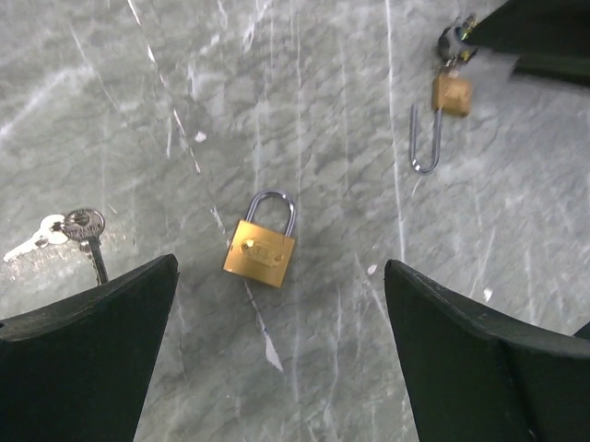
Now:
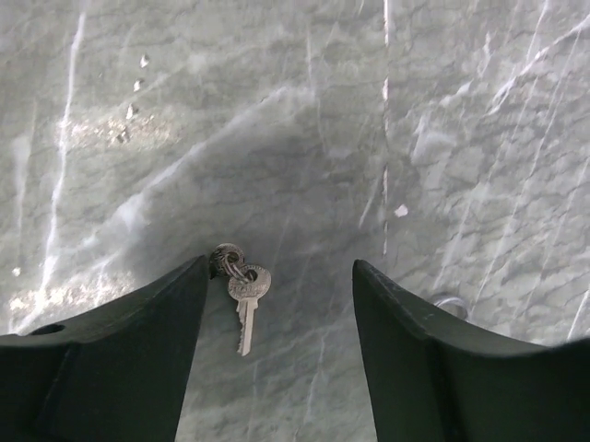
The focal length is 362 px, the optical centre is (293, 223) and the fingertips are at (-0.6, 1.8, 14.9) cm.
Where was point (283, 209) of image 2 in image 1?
[96, 157]
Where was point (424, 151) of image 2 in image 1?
[201, 89]
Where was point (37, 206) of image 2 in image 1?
out of view
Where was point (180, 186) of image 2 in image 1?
[0, 159]
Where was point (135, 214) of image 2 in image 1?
out of view
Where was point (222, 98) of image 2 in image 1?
[16, 88]
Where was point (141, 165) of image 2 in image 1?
out of view
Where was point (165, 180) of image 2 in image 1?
out of view
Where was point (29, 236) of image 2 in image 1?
out of view
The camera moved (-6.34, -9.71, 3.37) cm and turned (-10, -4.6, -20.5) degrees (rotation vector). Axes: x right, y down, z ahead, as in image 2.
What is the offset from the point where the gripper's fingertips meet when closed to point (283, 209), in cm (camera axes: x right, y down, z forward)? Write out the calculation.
Same point in image 1: (96, 157)
Lens distortion: small
Corrected for the turn = (96, 157) rotated by (10, 4.6, 20.5) degrees = (168, 31)
Parallax in y = 31 − 209 = -178 px
Pixels from centre = 31 − 223 = -192 px
Depth = (focal length × move down − pixels from centre × move ahead) / parallax = (362 × (-9.71) − (-192) × 3.37) / (-178) = (-3515.02 − (-647.04)) / (-178) = -2867.98 / (-178) = 16.1 cm
Right of the camera = (x − centre x) × depth / focal length = (283 − 293) × 16.1 / 362 = -0.4 cm
Down from the camera = (y − centre y) × depth / focal length = (209 − 223) × 16.1 / 362 = -0.6 cm
Offset = (right, down, depth) − fingertips = (-0.4, -0.6, 16.1) − (-0.6, 1.8, 14.9) = (0.2, -2.4, 1.2) cm
Between the fingers? no
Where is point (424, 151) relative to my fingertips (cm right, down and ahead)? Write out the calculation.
Same point in image 1: (201, 89)
Lens distortion: small
Corrected for the turn = (201, 89) rotated by (10, 4.6, 20.5) degrees = (292, -7)
Parallax in y = -7 − 151 = -158 px
Pixels from centre = -7 − 223 = -230 px
Depth = (focal length × move down − pixels from centre × move ahead) / parallax = (362 × (-9.71) − (-230) × 3.37) / (-158) = (-3515.02 − (-775.1)) / (-158) = -2739.92 / (-158) = 17.3 cm
Right of the camera = (x − centre x) × depth / focal length = (424 − 293) × 17.3 / 362 = 6.3 cm
Down from the camera = (y − centre y) × depth / focal length = (151 − 223) × 17.3 / 362 = -3.4 cm
Offset = (right, down, depth) − fingertips = (6.3, -3.4, 17.3) − (-0.6, 1.8, 14.9) = (6.9, -5.2, 2.4) cm
Between the fingers? no
